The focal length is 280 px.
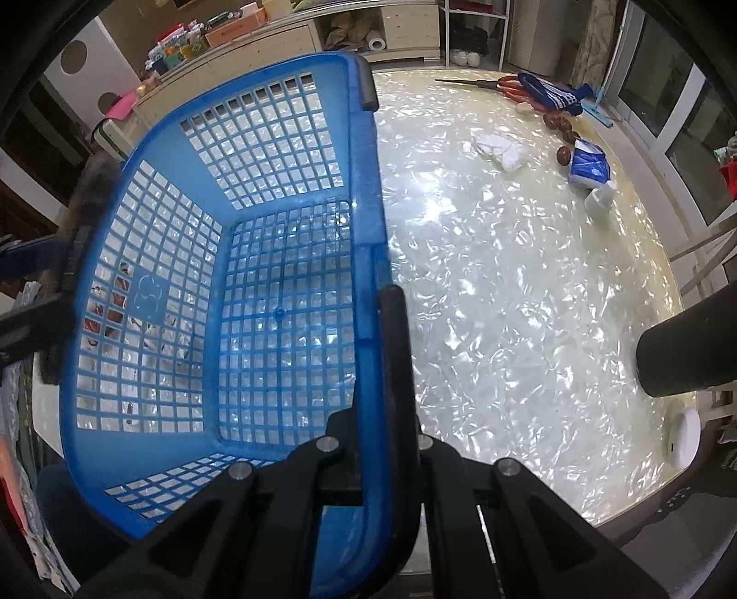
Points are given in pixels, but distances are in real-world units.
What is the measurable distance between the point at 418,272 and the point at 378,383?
0.529ft

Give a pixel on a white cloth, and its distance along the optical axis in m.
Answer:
(502, 150), 0.233 m

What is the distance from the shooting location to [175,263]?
18.2 cm

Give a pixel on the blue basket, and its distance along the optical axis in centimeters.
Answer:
(272, 318), 22.1 centimeters

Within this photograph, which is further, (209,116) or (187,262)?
(187,262)

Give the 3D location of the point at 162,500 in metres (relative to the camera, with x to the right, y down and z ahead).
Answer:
(-0.120, 0.107, 0.102)

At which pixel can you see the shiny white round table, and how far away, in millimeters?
(507,295), 203 millimeters

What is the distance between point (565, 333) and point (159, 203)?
0.337m

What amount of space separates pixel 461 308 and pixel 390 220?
9.7 cm

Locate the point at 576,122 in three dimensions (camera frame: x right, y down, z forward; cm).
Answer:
(29.6, -27.7, 25.3)

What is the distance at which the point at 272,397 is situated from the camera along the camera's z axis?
20.2 cm

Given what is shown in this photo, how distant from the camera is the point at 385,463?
0.210 ft

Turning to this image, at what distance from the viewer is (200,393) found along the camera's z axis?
0.195m

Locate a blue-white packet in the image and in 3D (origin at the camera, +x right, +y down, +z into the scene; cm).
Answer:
(590, 168), at (22.9, -15.2, 19.9)

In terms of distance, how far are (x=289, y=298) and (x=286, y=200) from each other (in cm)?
9.5

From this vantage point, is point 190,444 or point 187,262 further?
point 187,262

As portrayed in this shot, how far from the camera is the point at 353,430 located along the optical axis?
88 mm

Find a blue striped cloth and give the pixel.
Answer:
[551,96]

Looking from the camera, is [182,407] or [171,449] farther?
[182,407]

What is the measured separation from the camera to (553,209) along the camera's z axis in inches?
8.62

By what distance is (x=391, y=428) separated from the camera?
2.41 inches

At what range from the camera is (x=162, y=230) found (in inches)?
6.59
